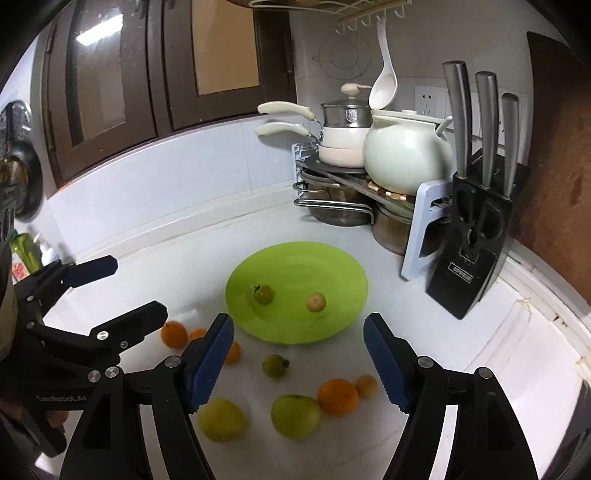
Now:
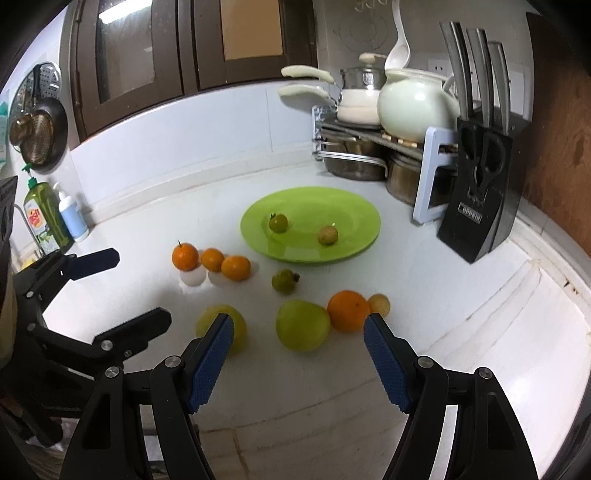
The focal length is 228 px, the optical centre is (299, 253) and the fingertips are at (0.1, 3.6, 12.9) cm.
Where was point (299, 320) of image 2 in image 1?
[291, 412]
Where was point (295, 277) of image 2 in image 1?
[285, 362]
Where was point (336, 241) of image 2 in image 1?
[324, 309]
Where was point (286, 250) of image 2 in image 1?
[273, 328]
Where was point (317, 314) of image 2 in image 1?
[308, 407]
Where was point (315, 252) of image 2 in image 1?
[303, 327]
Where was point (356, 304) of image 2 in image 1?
[345, 394]
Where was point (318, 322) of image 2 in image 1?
[310, 413]
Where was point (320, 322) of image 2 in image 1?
[312, 413]
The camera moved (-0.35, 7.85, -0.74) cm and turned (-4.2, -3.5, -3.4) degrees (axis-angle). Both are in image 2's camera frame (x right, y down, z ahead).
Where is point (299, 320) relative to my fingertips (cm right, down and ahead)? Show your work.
In image 1: (291, 412)
Lens distortion: too large to triangulate
Estimated depth ~ 18.2 cm
Right of the camera ~ 0.0 cm
Down from the camera ~ 5.5 cm
Offset = (right, down, depth) - fingertips = (0.0, 5.5, 18.2) - (0.1, 3.6, 12.9) = (-0.1, 1.9, 5.3) cm
If I closed now, would that point be between the fingertips? no
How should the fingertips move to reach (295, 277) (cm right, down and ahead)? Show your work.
In image 1: (285, 362)
Lens distortion: too large to triangulate
Estimated depth ~ 25.0 cm
Right of the camera = (x - centre x) * depth / focal length = (295 - 299) * 25.0 / 228 = -0.4 cm
Down from the camera = (y - centre y) * depth / focal length = (277 - 253) * 25.0 / 228 = 2.6 cm
Offset = (right, down, depth) - fingertips = (-0.4, 2.6, 25.0) - (0.1, 3.6, 12.9) = (-0.5, -1.0, 12.1) cm
If I closed now, would that point be between the fingertips? no
